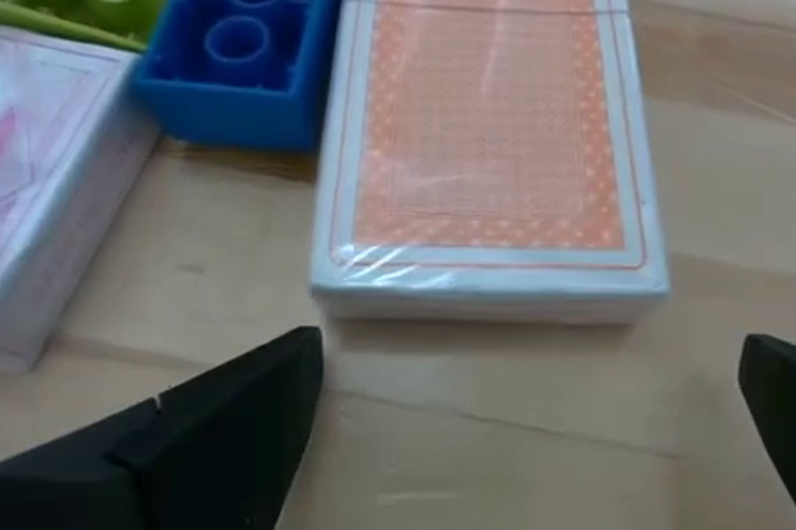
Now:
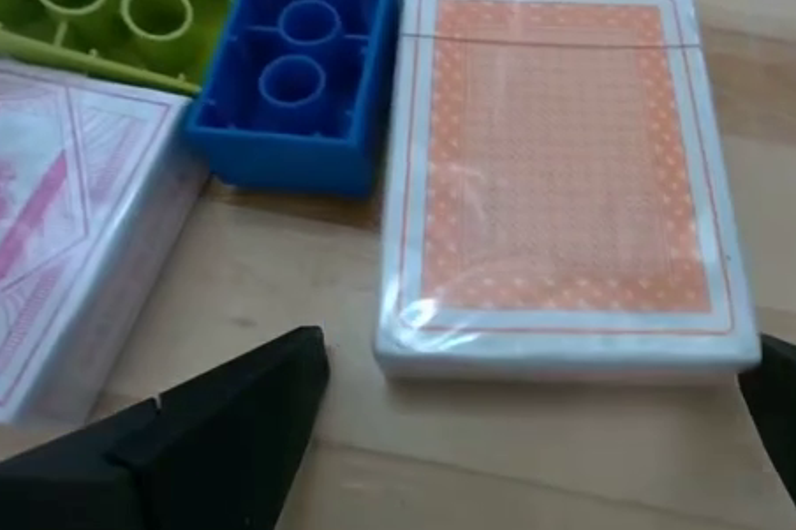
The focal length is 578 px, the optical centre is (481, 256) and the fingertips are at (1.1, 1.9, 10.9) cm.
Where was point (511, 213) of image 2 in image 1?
[441, 161]
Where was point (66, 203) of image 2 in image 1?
[14, 150]
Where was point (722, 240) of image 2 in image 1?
[639, 186]
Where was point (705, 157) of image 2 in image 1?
[626, 112]
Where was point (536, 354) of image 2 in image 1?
[458, 286]
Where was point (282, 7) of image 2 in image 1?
out of view
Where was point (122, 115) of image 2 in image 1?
[71, 69]
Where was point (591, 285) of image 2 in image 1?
[513, 225]
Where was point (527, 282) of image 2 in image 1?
[453, 222]
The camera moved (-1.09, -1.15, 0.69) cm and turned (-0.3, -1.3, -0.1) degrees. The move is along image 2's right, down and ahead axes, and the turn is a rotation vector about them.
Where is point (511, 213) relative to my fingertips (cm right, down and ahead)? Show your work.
Same point in image 1: (441, 161)
Lens distortion: small
With the camera's turn undone = (441, 161) rotated by (0.3, 1.3, 0.1) degrees = (454, 158)
Parallax in x = 454 - 511 = -57 px
Pixels from centre = 454 - 481 = -27 px
Depth = (focal length * move right - pixels from centre * move ahead) / parallax = (578 * (-1.09) - (-27) * 0.69) / (-57) = (-630.02 - (-18.63)) / (-57) = -611.39 / (-57) = 10.7 cm
Right of the camera = (x - centre x) * depth / focal length = (511 - 481) * 10.7 / 578 = 0.6 cm
Down from the camera = (y - centre y) * depth / focal length = (213 - 256) * 10.7 / 578 = -0.8 cm
Offset = (right, down, depth) - fingertips = (0.6, -0.8, 10.7) - (1.1, 1.9, 10.9) = (-0.5, -2.7, -0.2) cm
Would closing now pinch that exact spot? no
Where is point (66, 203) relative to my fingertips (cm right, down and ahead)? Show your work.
Same point in image 1: (14, 150)
Lens distortion: small
With the camera's turn undone = (14, 150) rotated by (0.3, 1.3, 0.1) degrees = (35, 148)
Parallax in y = 148 - 203 = -55 px
Pixels from centre = 148 - 256 = -108 px
Depth = (focal length * move down - pixels from centre * move ahead) / parallax = (578 * (-1.15) - (-108) * 0.69) / (-55) = (-664.7 - (-74.52)) / (-55) = -590.18 / (-55) = 10.7 cm
Right of the camera = (x - centre x) * depth / focal length = (66 - 481) * 10.7 / 578 = -7.7 cm
Down from the camera = (y - centre y) * depth / focal length = (203 - 256) * 10.7 / 578 = -1.0 cm
Offset = (right, down, depth) - fingertips = (-7.7, -1.0, 10.7) - (1.1, 1.9, 10.9) = (-8.8, -2.9, -0.2) cm
Would closing now pinch that exact spot? no
